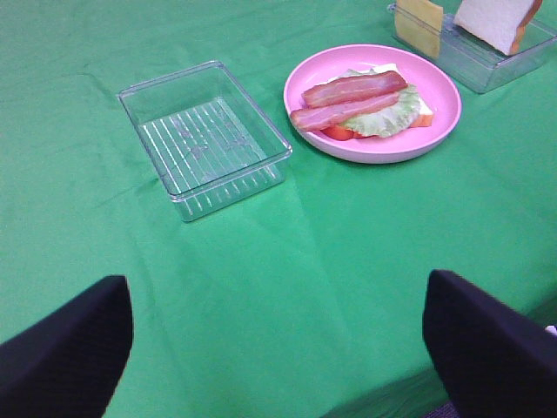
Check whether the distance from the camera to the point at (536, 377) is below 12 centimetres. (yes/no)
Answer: yes
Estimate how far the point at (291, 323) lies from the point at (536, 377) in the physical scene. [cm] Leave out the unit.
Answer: 30.7
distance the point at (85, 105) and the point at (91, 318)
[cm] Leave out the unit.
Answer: 53.3
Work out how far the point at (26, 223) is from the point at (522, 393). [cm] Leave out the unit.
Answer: 47.2
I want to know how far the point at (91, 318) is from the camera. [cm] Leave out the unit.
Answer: 9.6
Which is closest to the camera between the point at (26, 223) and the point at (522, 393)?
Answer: point at (522, 393)
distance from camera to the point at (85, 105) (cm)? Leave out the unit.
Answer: 56.6
